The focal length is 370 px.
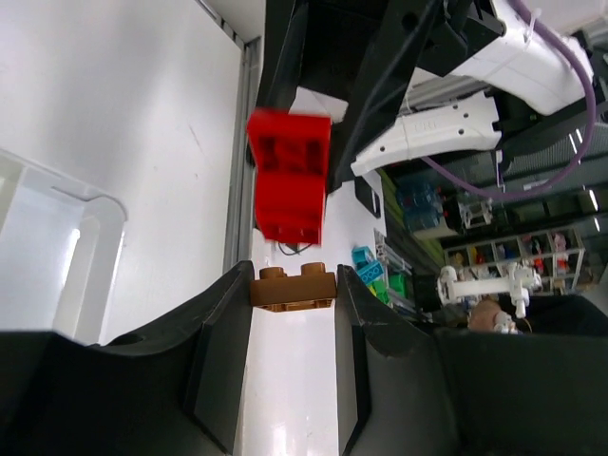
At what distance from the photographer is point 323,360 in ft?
2.050

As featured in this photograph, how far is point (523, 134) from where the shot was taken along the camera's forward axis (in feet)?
1.486

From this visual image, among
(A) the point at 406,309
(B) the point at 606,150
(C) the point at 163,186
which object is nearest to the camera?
(C) the point at 163,186

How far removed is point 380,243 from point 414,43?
84.5cm

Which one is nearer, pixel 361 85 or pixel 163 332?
pixel 163 332

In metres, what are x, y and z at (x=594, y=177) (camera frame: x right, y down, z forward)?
(3.401, -0.636, 4.324)

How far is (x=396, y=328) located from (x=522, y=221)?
5843 millimetres

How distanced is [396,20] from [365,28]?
0.034 metres

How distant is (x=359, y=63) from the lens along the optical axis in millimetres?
208

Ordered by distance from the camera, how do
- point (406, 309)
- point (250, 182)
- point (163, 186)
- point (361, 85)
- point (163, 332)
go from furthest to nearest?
point (406, 309)
point (250, 182)
point (163, 186)
point (361, 85)
point (163, 332)

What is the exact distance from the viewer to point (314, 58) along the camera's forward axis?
8.33 inches

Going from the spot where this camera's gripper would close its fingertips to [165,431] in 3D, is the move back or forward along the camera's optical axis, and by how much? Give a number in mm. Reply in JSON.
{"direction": "back", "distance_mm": 84}

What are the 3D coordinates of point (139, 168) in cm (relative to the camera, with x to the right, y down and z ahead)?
(-17.5, -6.7, 39.4)

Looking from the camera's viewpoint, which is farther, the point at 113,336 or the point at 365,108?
the point at 113,336

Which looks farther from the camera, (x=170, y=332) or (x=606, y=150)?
(x=606, y=150)

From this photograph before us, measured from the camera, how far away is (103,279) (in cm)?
31.0

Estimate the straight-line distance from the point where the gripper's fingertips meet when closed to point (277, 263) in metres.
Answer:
0.424

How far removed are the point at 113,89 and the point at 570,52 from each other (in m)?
0.462

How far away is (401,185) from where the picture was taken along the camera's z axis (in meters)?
4.495

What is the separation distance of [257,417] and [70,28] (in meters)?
0.471

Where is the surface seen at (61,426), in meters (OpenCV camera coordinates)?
(-0.026, 0.021, 0.040)

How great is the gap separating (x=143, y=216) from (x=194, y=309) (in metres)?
0.325

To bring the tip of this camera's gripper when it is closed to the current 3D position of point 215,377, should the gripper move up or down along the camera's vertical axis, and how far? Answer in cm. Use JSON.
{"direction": "down", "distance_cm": 1.8}

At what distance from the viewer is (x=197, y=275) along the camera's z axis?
433mm

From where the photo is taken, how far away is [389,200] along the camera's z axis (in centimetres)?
414.0

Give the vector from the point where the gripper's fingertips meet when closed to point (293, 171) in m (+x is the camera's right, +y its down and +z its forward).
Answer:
(0.001, -0.043, 0.018)

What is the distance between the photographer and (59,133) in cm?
32.8
